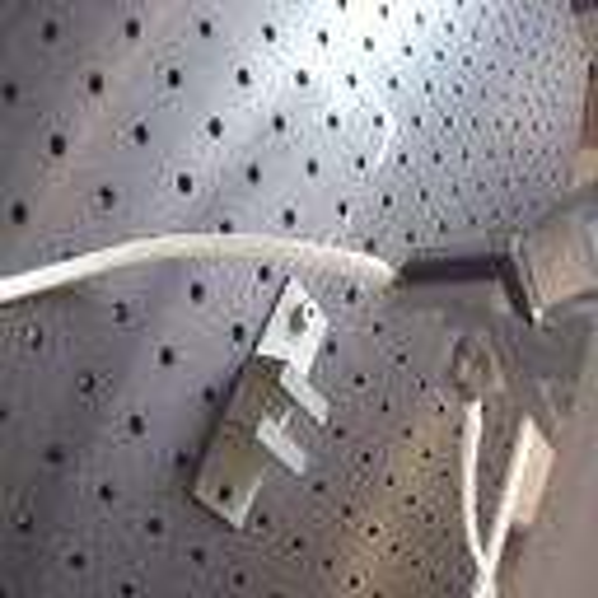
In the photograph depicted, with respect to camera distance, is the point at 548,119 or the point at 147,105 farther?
the point at 548,119

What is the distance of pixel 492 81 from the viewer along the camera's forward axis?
350mm

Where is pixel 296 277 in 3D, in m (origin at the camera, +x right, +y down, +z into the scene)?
(-0.003, -0.009, 0.237)

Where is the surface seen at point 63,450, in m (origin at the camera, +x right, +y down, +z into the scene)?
(-0.092, 0.043, 0.170)

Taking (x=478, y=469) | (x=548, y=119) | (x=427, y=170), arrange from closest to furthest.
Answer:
(x=427, y=170)
(x=478, y=469)
(x=548, y=119)

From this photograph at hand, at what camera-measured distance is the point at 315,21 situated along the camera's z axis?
0.242 m

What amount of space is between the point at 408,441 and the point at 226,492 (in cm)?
12.4

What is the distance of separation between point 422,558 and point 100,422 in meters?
0.222

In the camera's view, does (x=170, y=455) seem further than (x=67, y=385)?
Yes

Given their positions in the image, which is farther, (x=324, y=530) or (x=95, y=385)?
(x=324, y=530)

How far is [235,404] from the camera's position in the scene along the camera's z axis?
0.695ft

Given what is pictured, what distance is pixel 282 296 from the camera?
0.747 feet

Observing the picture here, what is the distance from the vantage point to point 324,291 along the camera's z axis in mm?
248

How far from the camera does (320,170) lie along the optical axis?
0.803 feet

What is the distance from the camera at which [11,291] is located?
0.154 meters

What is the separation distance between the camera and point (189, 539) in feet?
0.667

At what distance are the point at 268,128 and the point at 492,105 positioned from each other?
0.212 metres

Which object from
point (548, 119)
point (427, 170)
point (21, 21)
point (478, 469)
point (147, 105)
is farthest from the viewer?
point (548, 119)

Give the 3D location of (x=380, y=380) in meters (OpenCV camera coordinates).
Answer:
(0.044, 0.033, 0.274)

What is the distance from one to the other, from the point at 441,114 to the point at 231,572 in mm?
244

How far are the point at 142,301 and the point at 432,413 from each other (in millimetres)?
193

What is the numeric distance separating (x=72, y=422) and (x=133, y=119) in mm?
93

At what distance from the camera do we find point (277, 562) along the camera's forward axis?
233mm
